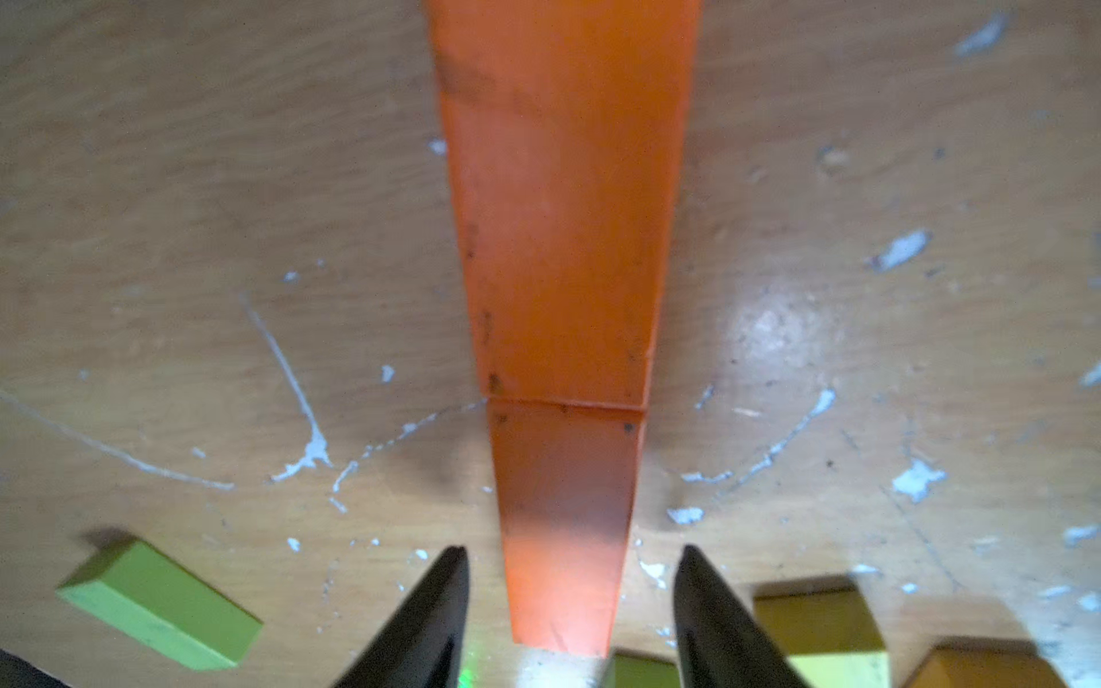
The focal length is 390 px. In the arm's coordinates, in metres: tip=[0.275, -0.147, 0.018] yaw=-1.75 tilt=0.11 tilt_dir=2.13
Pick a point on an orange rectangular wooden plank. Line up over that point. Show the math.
Orange rectangular wooden plank: pixel (563, 450)
Going straight down, the gripper lands at: (563, 558)
Error right in the picture ≈ 0.001 m
Error up in the picture ≈ 0.036 m
Picture right, in the arm's axes = (cos(yaw), sin(yaw)) = (cos(-1.75), sin(-1.75)) = (-0.178, -0.984)
Picture up, in the arm's axes = (-sin(yaw), cos(yaw)) = (0.984, -0.178)
Move = error right × picture right + error up × picture up = 0.001 × (-0.178, -0.984) + 0.036 × (0.984, -0.178) = (0.035, -0.007) m
New position = tip + move = (0.275, -0.147) + (0.035, -0.007) = (0.310, -0.154) m
Distance to move = √(0.035² + (-0.007)²) = 0.036 m
Lined up already (within 0.02 m)? 0.036 ≥ 0.02, so no
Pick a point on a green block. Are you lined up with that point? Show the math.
Green block: pixel (128, 586)
Going straight down, the gripper lands at: (563, 558)
Error right in the picture ≈ -0.151 m
Error up in the picture ≈ -0.041 m
Picture right, in the arm's axes = (cos(yaw), sin(yaw)) = (cos(-1.75), sin(-1.75)) = (-0.178, -0.984)
Picture up, in the arm's axes = (-sin(yaw), cos(yaw)) = (0.984, -0.178)
Move = error right × picture right + error up × picture up = -0.151 × (-0.178, -0.984) + (-0.041) × (0.984, -0.178) = (-0.013, 0.156) m
New position = tip + move = (0.275, -0.147) + (-0.013, 0.156) = (0.262, 0.009) m
Distance to move = √((-0.013)² + 0.156²) = 0.157 m
Lined up (within 0.02 m)? 0.157 ≥ 0.02, so no
